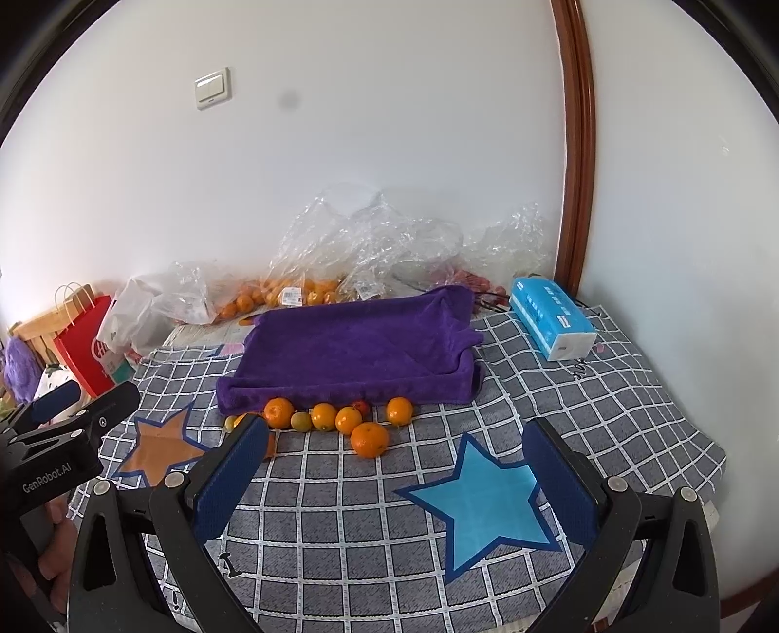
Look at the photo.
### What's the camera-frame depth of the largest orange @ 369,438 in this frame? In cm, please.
30.6 centimetres.

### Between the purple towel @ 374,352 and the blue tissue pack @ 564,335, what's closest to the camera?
The blue tissue pack.

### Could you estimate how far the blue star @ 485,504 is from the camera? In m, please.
0.252 metres.

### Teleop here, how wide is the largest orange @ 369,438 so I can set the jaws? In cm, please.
4.0 centimetres.

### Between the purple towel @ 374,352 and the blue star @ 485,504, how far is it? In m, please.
0.273 metres.

